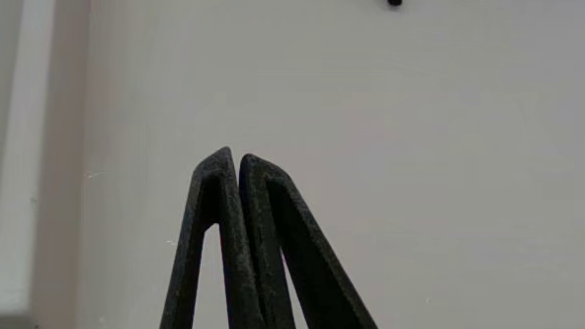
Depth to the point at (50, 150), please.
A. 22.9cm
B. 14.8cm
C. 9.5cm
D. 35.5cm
A
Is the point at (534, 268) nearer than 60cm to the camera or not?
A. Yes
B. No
A
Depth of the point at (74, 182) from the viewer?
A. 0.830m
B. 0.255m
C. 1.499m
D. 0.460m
B
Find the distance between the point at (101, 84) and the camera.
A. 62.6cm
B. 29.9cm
B
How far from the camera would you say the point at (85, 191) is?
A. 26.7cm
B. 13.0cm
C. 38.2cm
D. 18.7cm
A
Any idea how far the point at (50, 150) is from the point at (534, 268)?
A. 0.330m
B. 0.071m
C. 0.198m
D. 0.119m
C
